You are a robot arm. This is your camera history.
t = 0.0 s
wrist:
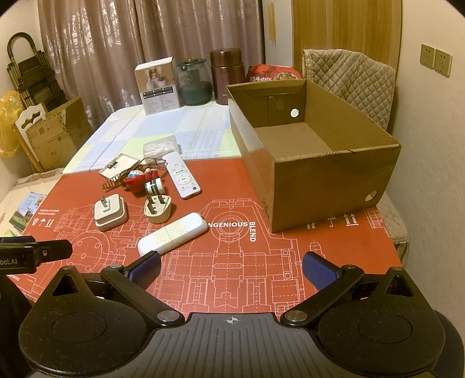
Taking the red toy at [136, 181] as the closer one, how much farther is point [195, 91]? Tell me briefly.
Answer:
11.3 inches.
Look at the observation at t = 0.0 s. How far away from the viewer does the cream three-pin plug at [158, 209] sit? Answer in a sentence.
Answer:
The camera is 13.9 inches from the cream three-pin plug at [158, 209].
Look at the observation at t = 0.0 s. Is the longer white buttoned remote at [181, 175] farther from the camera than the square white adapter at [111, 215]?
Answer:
yes
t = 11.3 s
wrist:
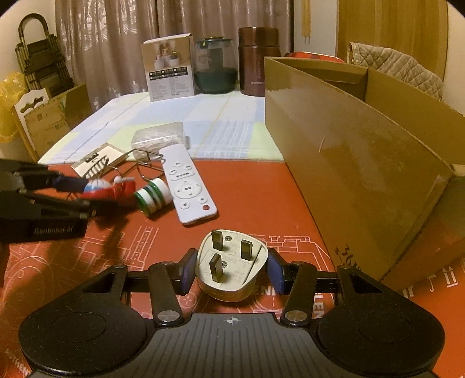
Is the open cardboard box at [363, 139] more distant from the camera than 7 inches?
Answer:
no
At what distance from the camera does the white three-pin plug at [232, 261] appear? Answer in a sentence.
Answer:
I'd estimate 5.2 inches.
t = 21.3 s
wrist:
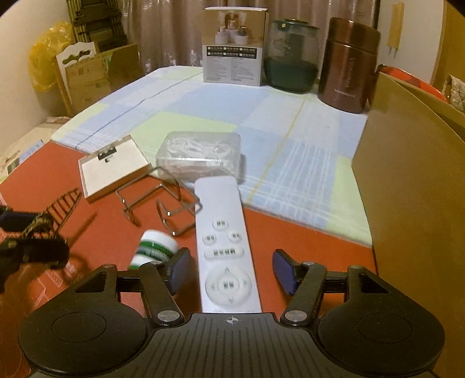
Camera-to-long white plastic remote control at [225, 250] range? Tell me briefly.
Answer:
Maybe 6.1 inches.
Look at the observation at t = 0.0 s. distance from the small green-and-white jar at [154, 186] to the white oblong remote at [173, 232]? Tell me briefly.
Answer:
4.6 inches or so.
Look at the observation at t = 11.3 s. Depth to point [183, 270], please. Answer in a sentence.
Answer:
It's roughly 3.8 inches from the lens.
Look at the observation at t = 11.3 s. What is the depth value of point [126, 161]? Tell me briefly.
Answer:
Roughly 12.6 inches.
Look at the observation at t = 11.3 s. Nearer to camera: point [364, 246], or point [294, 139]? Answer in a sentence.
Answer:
That's point [364, 246].
